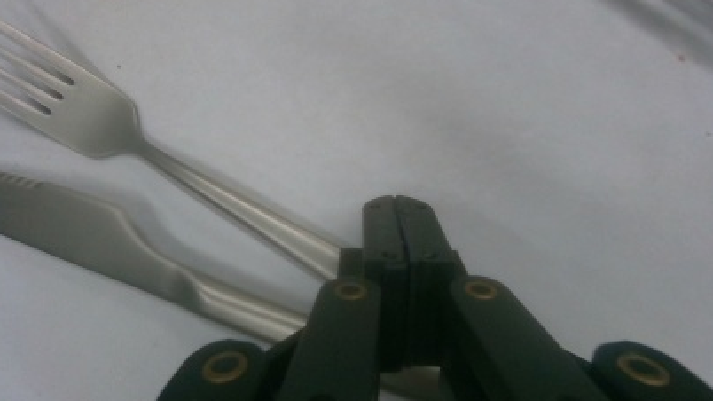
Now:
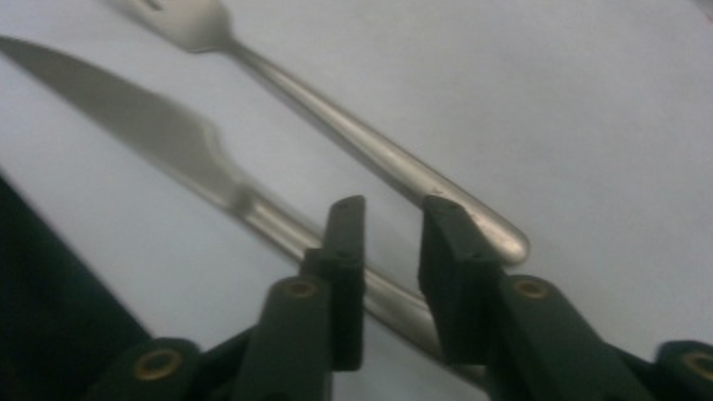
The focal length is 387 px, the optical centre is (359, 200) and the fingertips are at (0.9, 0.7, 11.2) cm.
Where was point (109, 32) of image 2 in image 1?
out of view
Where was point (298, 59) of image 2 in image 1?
[220, 154]
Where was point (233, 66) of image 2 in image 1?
[145, 169]
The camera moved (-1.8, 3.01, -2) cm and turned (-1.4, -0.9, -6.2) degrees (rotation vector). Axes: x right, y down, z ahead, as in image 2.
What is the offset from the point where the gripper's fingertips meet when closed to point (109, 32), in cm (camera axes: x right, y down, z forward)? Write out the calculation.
In image 1: out of view, so can't triangulate
Estimated depth ≈ 14.5 cm
Right of the camera ≈ -9.5 cm
Down from the camera ≈ -6.4 cm
Offset = (right, down, depth) − fingertips = (-9.5, -6.4, 14.5) − (0.9, 0.7, 11.2) = (-10.4, -7.1, 3.3) cm
Would closing now pinch that exact spot? no
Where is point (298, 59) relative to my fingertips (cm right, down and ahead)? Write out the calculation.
In image 1: (220, 154)
Lens distortion: small
Corrected for the turn = (220, 154) rotated by (1.4, 0.9, 6.2) degrees = (233, 130)
Disparity in y = 130 − 59 = 71 px
Pixels from centre = 130 − 200 = -70 px
Depth = (focal length × move down − pixels from centre × move ahead) / disparity = (387 × 3.01 − (-70) × (-2)) / 71 = (1164.87 − 140) / 71 = 1024.87 / 71 = 14.4 cm
Right of the camera = (x − centre x) × depth / focal length = (298 − 359) × 14.4 / 387 = -2.3 cm
Down from the camera = (y − centre y) × depth / focal length = (59 − 200) × 14.4 / 387 = -5.2 cm
Offset = (right, down, depth) − fingertips = (-2.3, -5.2, 14.4) − (0.9, 0.7, 11.2) = (-3.2, -5.9, 3.2) cm
Would closing now pinch that exact spot? no
